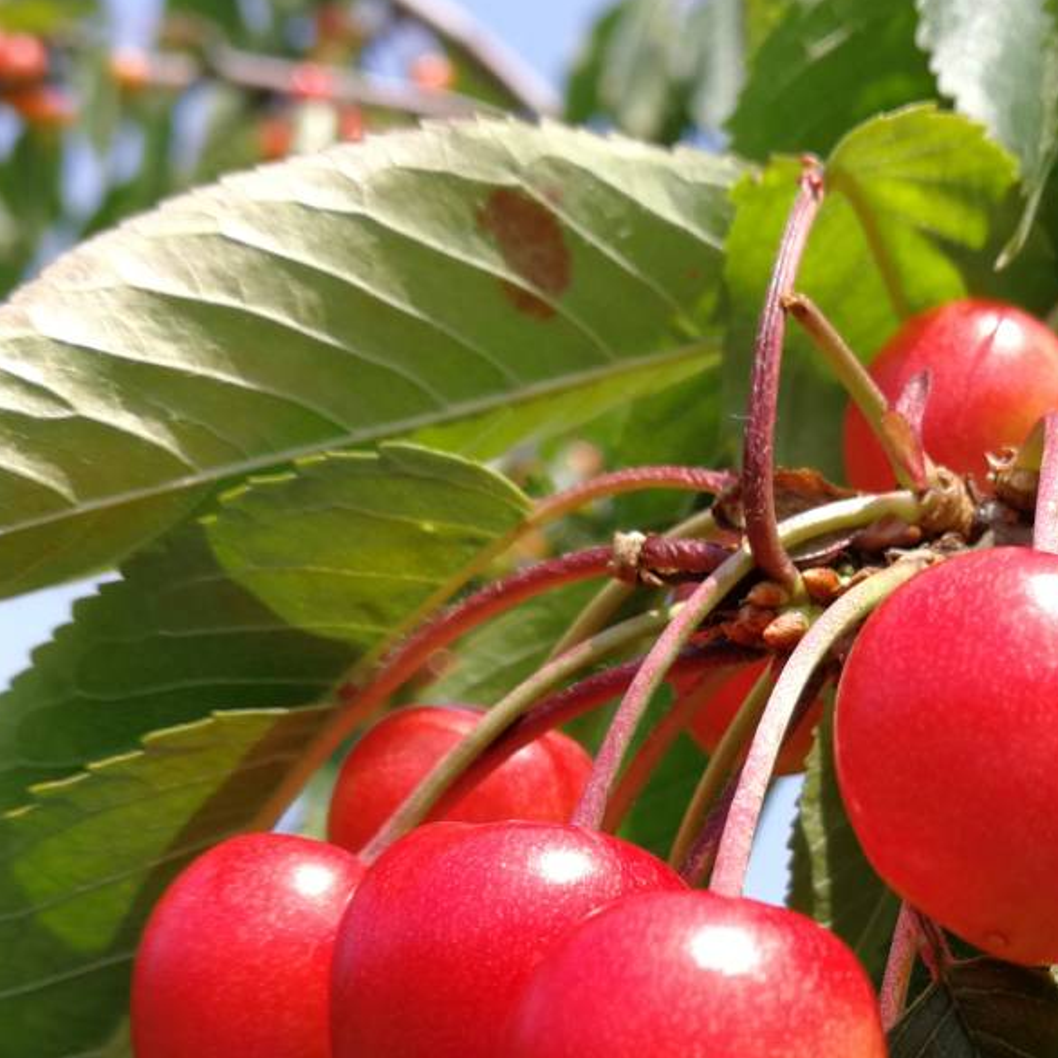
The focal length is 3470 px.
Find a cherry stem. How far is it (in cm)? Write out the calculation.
Position in the image: (771, 381)
Opposite edges: (761, 573), (809, 157)
Size in the image = sqrt((809 - 761)^2 + (573 - 157)^2) = 419 px
Actual size ≈ 2.5 cm
Depth = focal length * actual size / size in the image = 3470 * 2.5 / 419 = 20.7 cm
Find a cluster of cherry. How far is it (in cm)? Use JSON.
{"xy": [773, 1019], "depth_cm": 18.4}
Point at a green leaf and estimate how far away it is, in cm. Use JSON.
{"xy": [289, 347], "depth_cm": 24.8}
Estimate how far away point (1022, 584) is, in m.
0.190
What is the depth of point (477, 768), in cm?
22.0
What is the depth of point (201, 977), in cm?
20.6
